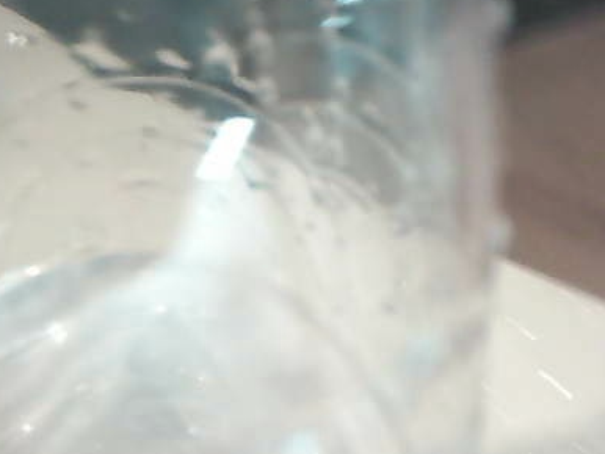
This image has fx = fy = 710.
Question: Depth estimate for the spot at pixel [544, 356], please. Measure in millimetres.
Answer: 267 mm

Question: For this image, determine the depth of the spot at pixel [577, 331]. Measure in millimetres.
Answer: 281 mm

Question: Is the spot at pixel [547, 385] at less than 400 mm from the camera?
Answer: yes

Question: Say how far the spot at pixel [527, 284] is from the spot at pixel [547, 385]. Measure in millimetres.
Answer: 53 mm

